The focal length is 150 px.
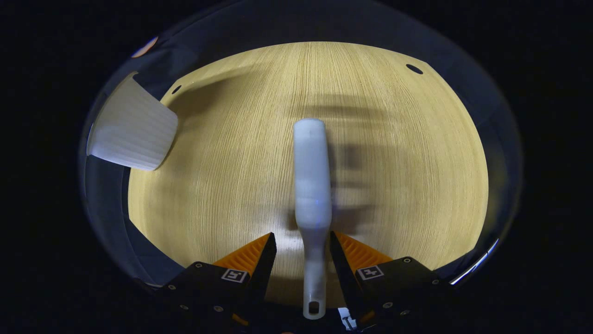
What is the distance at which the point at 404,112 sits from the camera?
16.6 centimetres

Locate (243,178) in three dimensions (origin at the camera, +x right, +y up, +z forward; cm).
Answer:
(-6.8, -1.2, 18.0)

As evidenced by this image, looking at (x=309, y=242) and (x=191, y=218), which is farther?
(x=191, y=218)

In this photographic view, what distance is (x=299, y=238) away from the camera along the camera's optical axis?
0.495 ft

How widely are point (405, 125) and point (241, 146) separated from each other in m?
0.24

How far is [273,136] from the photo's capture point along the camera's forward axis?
18.7 cm

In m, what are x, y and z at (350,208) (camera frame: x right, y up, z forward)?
(0.057, -0.047, 0.149)

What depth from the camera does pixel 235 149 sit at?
0.19m

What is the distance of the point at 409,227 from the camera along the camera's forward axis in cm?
13.0

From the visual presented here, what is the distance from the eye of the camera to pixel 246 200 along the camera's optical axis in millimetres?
172

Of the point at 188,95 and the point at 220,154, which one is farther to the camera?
the point at 188,95

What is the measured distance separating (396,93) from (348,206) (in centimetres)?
22.6

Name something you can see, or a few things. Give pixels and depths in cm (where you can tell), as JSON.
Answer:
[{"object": "ribbed white garbage bin", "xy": [132, 130]}, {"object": "wooden desktop", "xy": [222, 185], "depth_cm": 18.2}, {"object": "white small broom", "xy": [312, 176]}]

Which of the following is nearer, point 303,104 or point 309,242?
point 309,242

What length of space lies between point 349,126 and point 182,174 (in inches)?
10.90

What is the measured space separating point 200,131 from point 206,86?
0.18 m

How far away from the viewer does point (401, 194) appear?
142 millimetres

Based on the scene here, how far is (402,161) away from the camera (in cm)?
15.1
